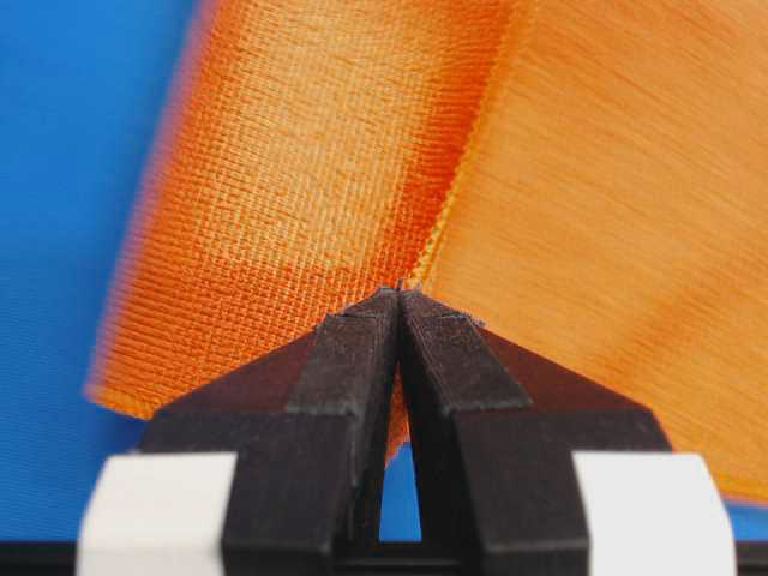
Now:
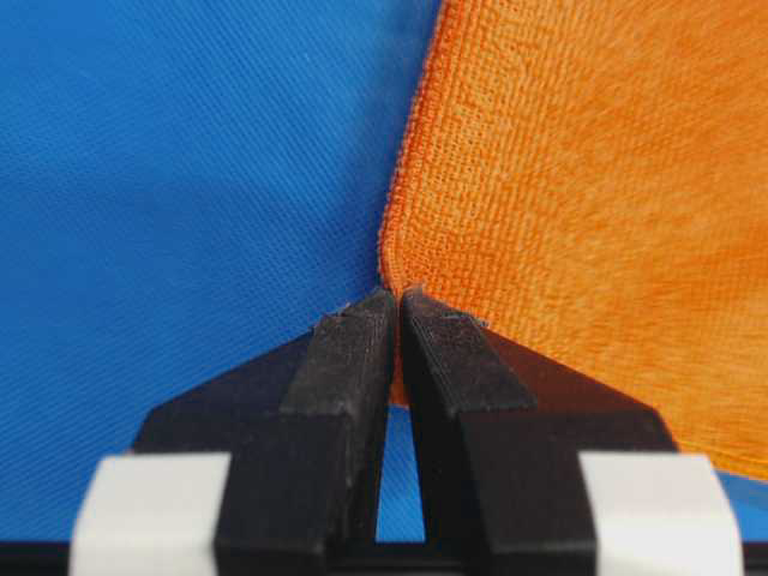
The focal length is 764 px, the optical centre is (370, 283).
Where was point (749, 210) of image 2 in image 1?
[646, 288]
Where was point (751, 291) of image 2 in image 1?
[657, 358]
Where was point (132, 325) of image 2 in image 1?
[108, 434]
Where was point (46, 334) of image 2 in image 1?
[31, 447]
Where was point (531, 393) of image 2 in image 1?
on the gripper
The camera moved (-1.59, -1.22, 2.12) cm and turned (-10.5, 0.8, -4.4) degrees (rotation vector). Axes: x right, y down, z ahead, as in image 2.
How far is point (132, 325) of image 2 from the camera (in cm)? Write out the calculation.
Match in image 1: (108, 434)
Lens distortion: small
With the camera's turn undone = (108, 434) rotated by (10.5, -0.8, 4.4) degrees = (95, 272)
Shift in y = 272 − 325 = -53 px
Pixels from centre = 272 − 283 = -11 px
Depth = (focal length × move down − pixels from centre × move ahead) / shift = (764 × (-1.22) − (-11) × 2.12) / (-53) = (-932.08 − (-23.32)) / (-53) = -908.76 / (-53) = 17.1 cm
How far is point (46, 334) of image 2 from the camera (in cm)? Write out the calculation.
Match in image 1: (31, 447)
Lens distortion: small
With the camera's turn undone = (31, 447) rotated by (10.5, -0.8, 4.4) degrees = (19, 279)
Shift in y = 279 − 334 = -55 px
Pixels from centre = 279 − 283 = -4 px
Depth = (focal length × move down − pixels from centre × move ahead) / shift = (764 × (-1.22) − (-4) × 2.12) / (-55) = (-932.08 − (-8.48)) / (-55) = -923.6 / (-55) = 16.8 cm
